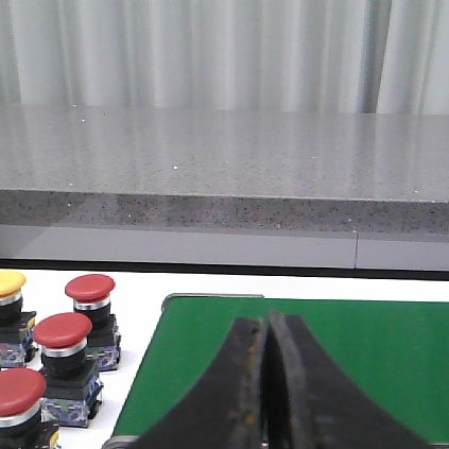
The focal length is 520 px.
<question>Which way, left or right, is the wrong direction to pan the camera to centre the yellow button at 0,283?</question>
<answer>Right.</answer>
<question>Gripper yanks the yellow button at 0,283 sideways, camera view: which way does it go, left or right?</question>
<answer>Right.</answer>
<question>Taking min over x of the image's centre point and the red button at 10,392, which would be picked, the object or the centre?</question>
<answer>The object.</answer>
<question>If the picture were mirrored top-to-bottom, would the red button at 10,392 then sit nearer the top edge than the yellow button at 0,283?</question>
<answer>Yes.</answer>
